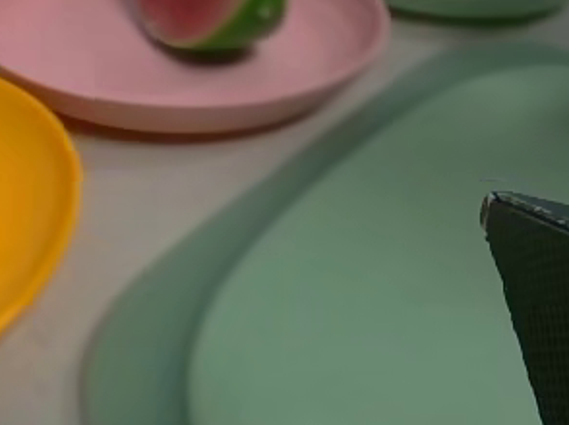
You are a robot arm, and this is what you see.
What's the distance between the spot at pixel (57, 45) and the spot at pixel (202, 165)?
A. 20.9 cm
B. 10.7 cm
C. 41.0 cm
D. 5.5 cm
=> B.
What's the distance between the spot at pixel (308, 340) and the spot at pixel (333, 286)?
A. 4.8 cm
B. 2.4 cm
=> B.
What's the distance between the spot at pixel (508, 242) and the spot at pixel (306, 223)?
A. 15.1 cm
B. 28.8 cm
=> A.
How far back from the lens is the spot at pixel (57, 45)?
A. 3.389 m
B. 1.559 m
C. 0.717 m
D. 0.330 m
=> D.
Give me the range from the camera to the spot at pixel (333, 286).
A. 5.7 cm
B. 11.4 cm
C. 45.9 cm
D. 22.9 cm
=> D.
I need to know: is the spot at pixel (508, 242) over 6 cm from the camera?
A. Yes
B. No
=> A.
